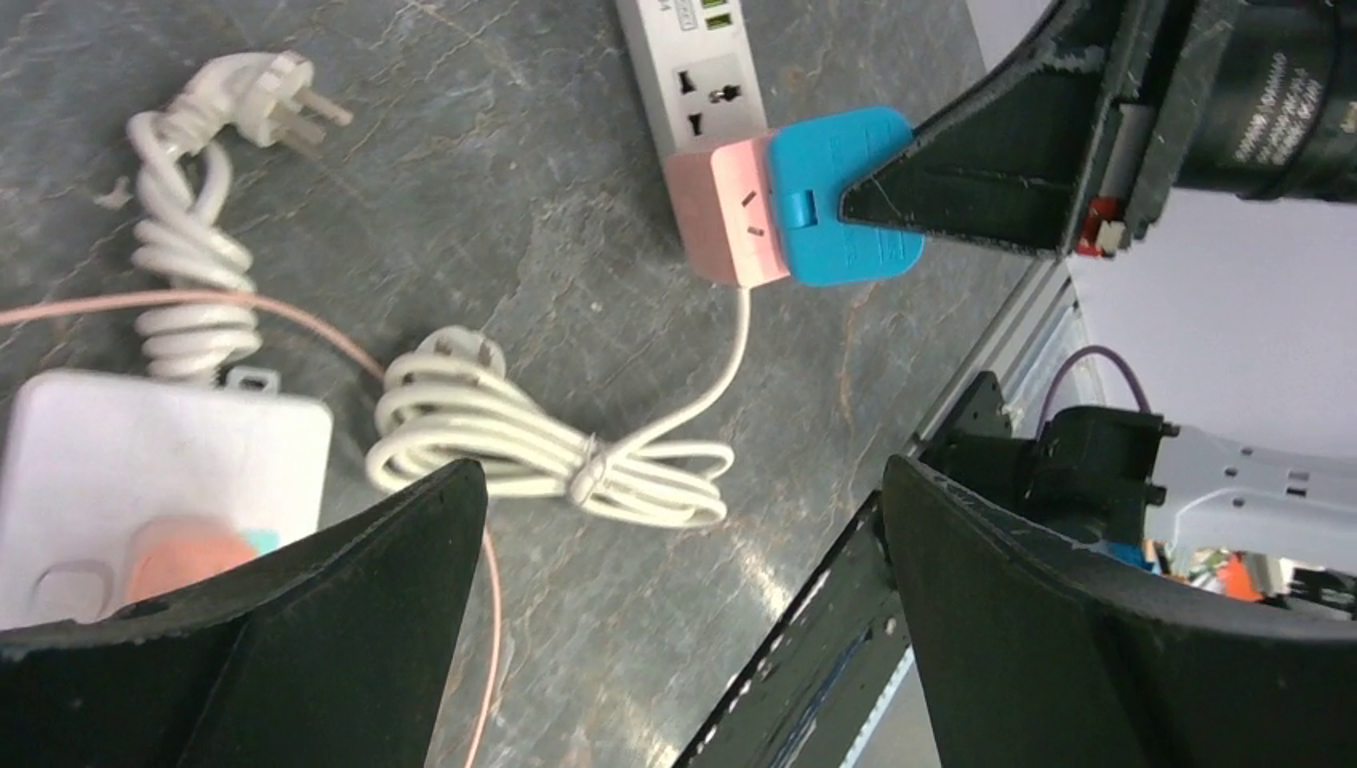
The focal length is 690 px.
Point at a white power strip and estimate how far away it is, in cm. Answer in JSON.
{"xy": [722, 108], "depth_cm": 33.4}
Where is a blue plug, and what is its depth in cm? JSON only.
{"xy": [826, 151], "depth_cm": 26.7}
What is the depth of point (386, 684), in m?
0.100
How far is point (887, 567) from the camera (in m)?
0.494
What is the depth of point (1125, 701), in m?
0.068
